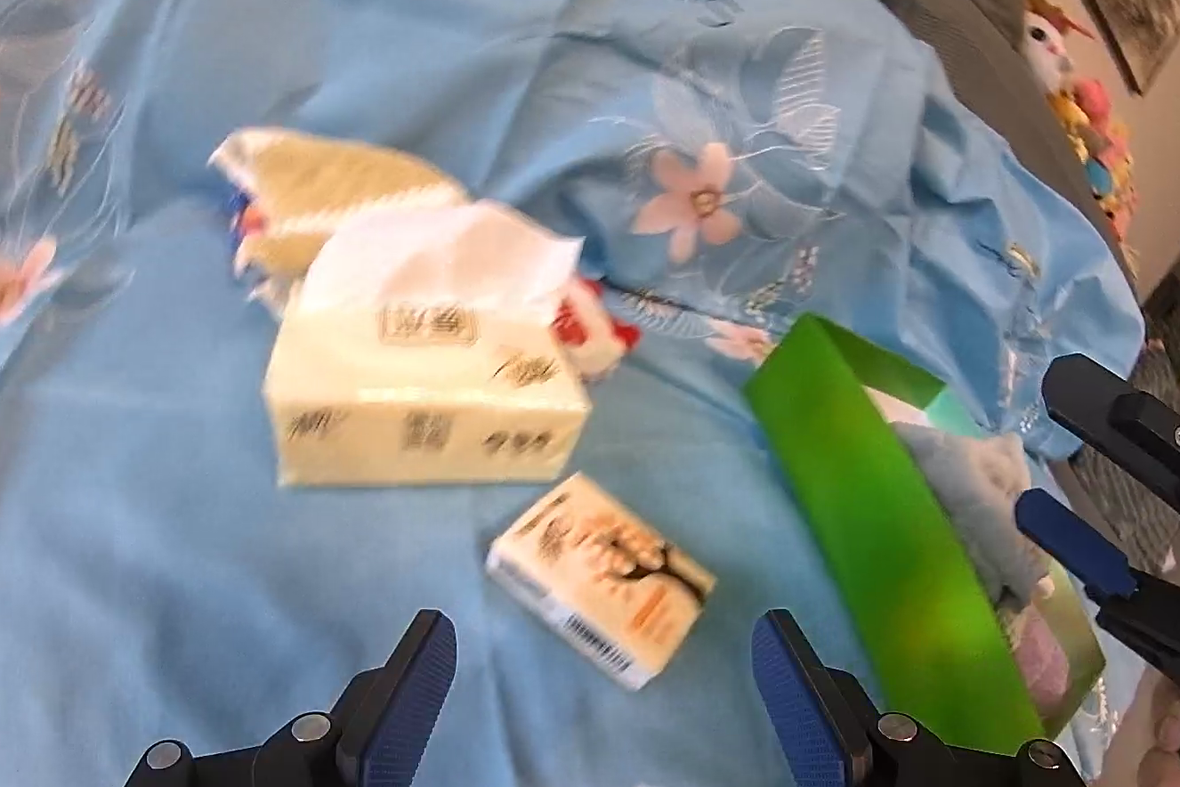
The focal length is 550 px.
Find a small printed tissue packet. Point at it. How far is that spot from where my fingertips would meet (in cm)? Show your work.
Where the fingertips would meet: pixel (604, 618), depth: about 13.1 cm
Small printed tissue packet: pixel (602, 579), depth: about 18.9 cm
Forward = object depth - fingertip depth = 18.9 - 13.1 = 5.8 cm
Right of the fingertips: about -0.1 cm
Down from the fingertips: about 0.1 cm
Distance = sqrt(forward^2 + right^2 + down^2) = sqrt(5.8^2 + (-0.1)^2 + 0.1^2) = 5.8 cm
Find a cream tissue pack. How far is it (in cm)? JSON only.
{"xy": [424, 393], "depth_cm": 18.2}
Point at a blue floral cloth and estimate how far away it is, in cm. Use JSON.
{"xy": [165, 579], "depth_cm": 14.5}
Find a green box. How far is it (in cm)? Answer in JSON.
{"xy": [887, 532], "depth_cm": 24.0}
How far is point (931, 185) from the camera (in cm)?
42.5
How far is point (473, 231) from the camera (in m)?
0.207
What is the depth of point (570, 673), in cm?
18.8
